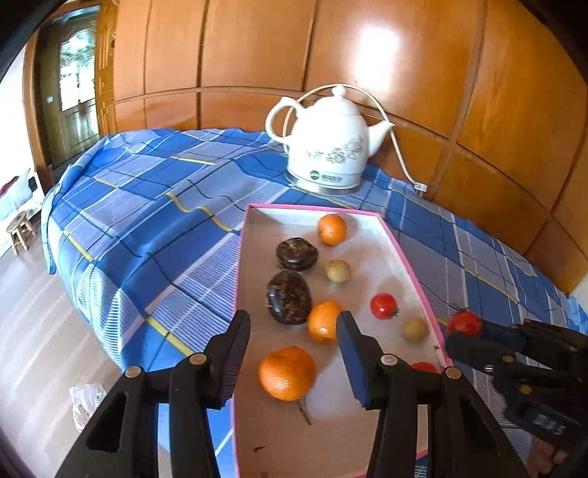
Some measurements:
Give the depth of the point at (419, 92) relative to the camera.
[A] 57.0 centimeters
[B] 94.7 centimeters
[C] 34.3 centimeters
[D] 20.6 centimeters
C

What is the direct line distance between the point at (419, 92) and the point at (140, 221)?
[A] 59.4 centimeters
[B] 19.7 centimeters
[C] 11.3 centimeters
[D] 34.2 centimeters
A

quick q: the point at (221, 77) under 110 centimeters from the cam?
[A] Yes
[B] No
A

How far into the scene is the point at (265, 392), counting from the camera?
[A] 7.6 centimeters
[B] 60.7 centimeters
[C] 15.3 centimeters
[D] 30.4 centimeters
C

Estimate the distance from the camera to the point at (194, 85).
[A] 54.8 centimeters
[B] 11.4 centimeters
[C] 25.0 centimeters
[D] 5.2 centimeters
A

